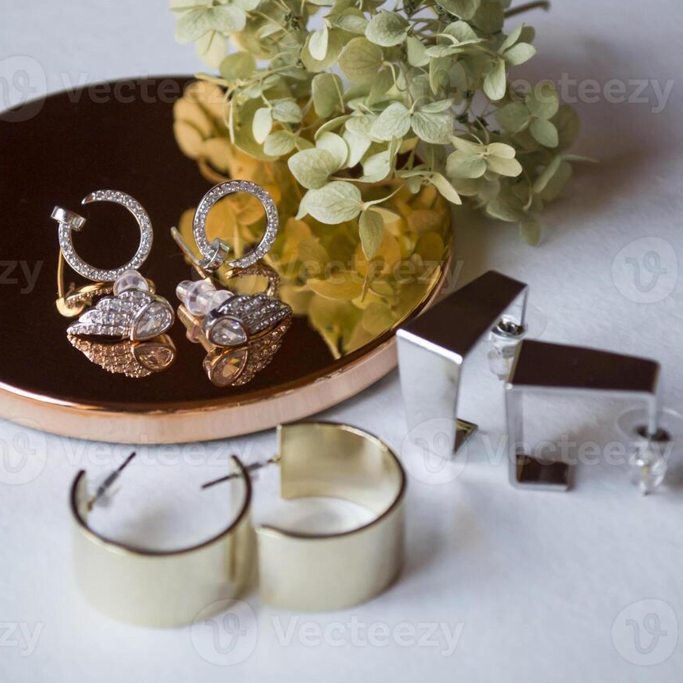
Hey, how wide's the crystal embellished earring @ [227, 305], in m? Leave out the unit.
0.016
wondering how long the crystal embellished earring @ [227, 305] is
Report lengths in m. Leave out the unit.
0.027
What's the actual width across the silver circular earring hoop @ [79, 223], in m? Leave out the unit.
0.016
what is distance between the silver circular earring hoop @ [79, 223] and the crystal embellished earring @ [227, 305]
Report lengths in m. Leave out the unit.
0.033
